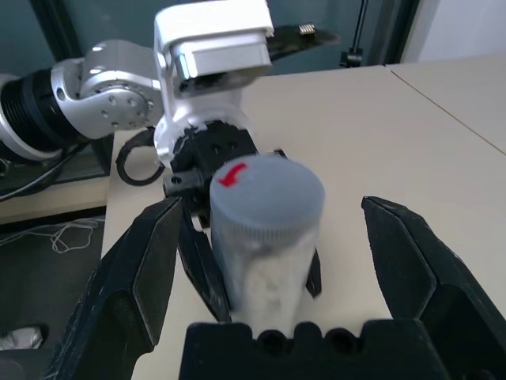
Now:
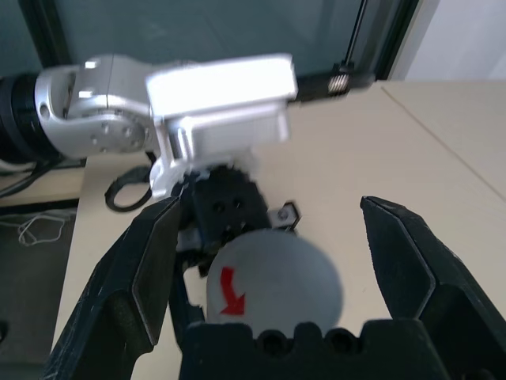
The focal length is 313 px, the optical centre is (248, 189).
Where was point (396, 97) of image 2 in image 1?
[405, 78]
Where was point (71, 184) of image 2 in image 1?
[98, 193]
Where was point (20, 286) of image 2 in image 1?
[56, 291]
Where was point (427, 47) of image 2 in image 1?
[438, 30]
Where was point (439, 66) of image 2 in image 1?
[453, 47]
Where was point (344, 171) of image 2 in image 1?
[354, 149]
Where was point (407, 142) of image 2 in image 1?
[418, 118]
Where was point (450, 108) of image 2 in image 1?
[462, 83]
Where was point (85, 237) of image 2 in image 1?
[109, 222]
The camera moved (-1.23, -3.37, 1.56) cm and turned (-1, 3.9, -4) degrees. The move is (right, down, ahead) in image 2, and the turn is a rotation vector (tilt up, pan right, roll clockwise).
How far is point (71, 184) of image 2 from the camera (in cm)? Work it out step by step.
Same point in image 1: (98, 193)
Lens distortion: small
Without the rotation = (98, 193) rotated by (1, -3.9, 4) degrees = (71, 176)
Parallax in y = 176 − 184 = -8 px, too small to triangulate
Depth ≈ 117.1 cm
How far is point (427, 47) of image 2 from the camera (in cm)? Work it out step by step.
Same point in image 1: (438, 30)
Lens distortion: small
Without the rotation = (438, 30) rotated by (1, -3.9, 4) degrees = (422, 42)
Parallax in x = 422 − 427 = -5 px, too small to triangulate
Depth ≈ 140.3 cm
